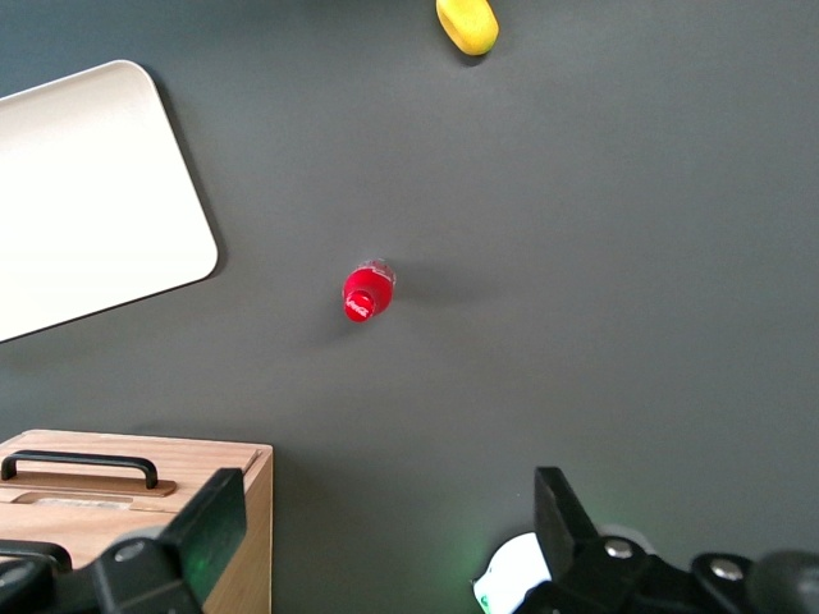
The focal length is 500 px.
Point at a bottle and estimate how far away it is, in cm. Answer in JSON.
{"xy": [367, 287], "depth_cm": 50.0}
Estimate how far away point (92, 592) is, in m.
0.089
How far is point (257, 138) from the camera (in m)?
0.589
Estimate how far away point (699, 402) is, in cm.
64.4
